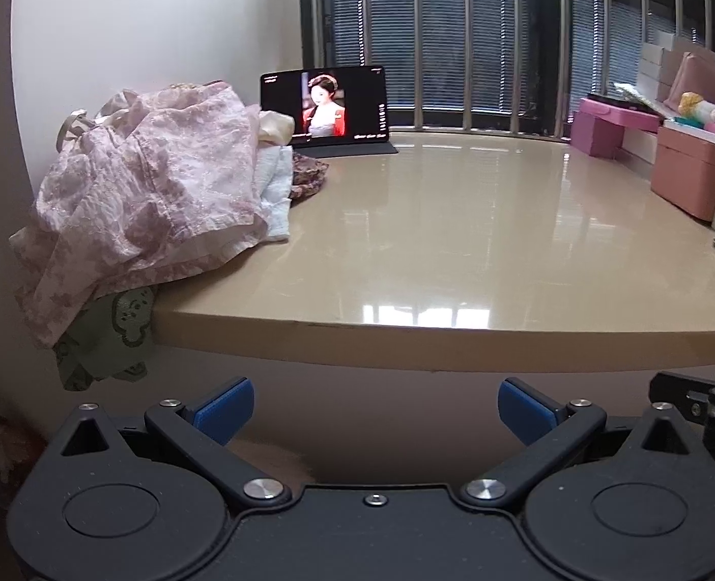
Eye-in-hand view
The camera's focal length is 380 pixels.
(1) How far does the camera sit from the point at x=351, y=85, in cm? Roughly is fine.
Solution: I'd estimate 79 centimeters.
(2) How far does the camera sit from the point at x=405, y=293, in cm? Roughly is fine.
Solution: About 30 centimeters.
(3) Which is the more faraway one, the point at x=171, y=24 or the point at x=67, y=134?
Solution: The point at x=171, y=24 is more distant.
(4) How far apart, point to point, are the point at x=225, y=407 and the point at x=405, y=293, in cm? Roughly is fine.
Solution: About 21 centimeters apart.
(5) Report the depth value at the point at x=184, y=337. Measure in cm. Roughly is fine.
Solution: The camera is 30 centimeters from the point at x=184, y=337.
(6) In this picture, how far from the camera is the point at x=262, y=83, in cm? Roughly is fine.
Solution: Looks like 78 centimeters.
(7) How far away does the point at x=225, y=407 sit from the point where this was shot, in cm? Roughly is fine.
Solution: Estimated at 11 centimeters.
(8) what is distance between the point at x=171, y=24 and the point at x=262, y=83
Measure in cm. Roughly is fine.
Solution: roughly 32 centimeters
